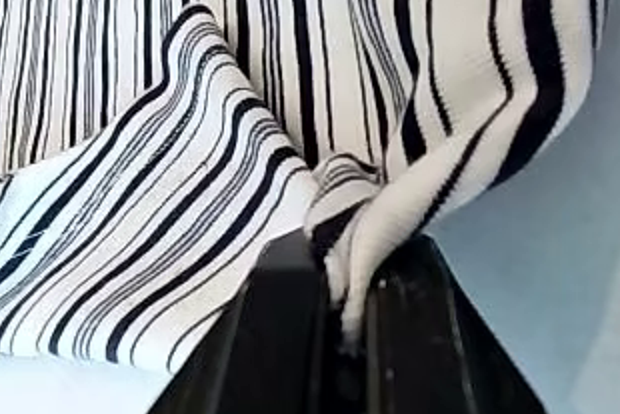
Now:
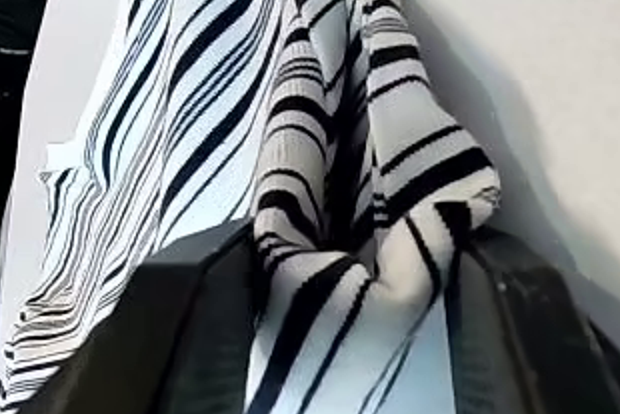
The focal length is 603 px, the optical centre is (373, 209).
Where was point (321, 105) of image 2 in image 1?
moved
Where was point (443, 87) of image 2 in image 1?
moved
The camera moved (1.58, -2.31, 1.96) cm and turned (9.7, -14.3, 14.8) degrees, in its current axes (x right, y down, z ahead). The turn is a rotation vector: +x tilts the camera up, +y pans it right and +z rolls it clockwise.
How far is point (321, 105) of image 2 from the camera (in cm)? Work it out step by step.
Match in image 1: it moved, so can't triangulate
Depth ≈ 11.8 cm
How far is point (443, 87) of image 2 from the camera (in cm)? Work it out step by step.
Match in image 1: it moved, so can't triangulate
Depth ≈ 10.9 cm
